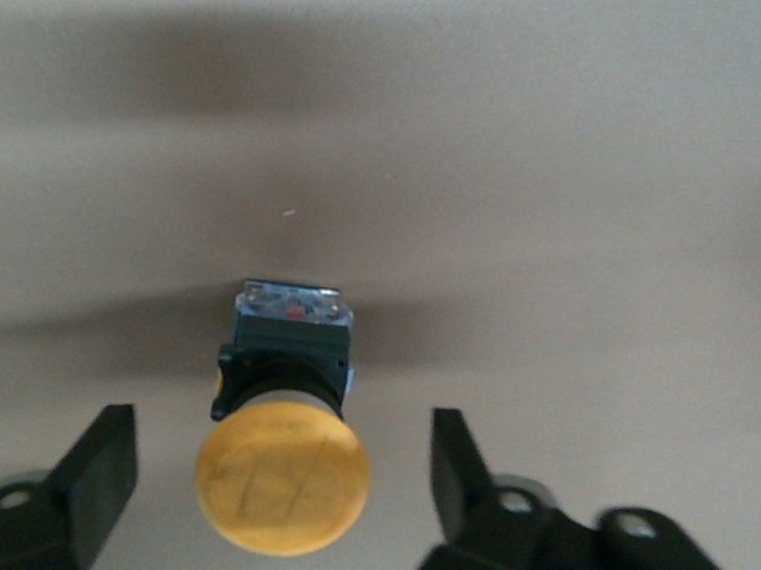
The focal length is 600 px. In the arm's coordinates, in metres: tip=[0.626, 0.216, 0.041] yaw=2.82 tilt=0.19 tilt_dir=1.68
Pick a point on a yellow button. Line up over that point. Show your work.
Yellow button: pixel (281, 476)
Going straight down, the gripper lands at: (289, 432)
Error right in the picture ≈ -0.002 m
Error up in the picture ≈ 0.014 m (measured parallel to the ground, though from here the point appears below the landing spot)
Picture right, in the arm's axes = (cos(yaw), sin(yaw)) = (cos(2.82), sin(2.82)) = (-0.949, 0.316)
Picture up, in the arm's axes = (-sin(yaw), cos(yaw)) = (-0.316, -0.949)
Move = error right × picture right + error up × picture up = -0.002 × (-0.949, 0.316) + 0.014 × (-0.316, -0.949) = (-0.003, -0.014) m
Goal = tip + move = (0.626, 0.216) + (-0.003, -0.014) = (0.623, 0.202) m
Distance to move = √((-0.003)² + (-0.014)²) = 0.014 m
Lined up before moving (within 0.02 m)? 0.014 < 0.02, so yes
